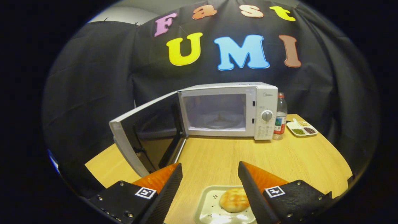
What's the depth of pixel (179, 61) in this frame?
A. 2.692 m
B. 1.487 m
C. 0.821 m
C
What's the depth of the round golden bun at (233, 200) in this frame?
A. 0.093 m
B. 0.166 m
B
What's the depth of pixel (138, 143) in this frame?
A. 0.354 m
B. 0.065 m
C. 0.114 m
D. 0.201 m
D
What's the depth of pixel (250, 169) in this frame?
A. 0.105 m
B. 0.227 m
A
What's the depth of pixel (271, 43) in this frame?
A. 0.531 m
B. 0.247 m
A
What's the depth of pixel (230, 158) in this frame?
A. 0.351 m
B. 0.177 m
A
